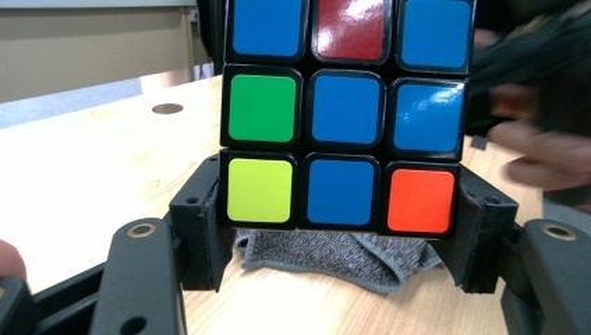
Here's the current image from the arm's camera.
Say the depth of the spot at pixel (x=128, y=267). (Unit: cm) -> 6.0 cm
Taking depth into account, what's the distance between the spot at pixel (x=128, y=267) and the spot at pixel (x=308, y=76)? (Unit: cm) -> 6.0 cm
Can you tell how far the spot at pixel (x=63, y=247) is from the camera? (Unit: cm) -> 23.8 cm
Distance, the spot at pixel (x=279, y=260) to the spot at pixel (x=63, y=247)? (Unit: cm) -> 17.2 cm
What's the z-distance of the spot at pixel (x=36, y=24) from the camera? (Unit: cm) -> 121.0 cm
Could you check which is nearer to the camera, the spot at pixel (x=91, y=66) or the spot at pixel (x=308, y=76)? -> The spot at pixel (x=308, y=76)
what depth is the spot at pixel (x=509, y=187) at
(Unit: cm) -> 36.2 cm
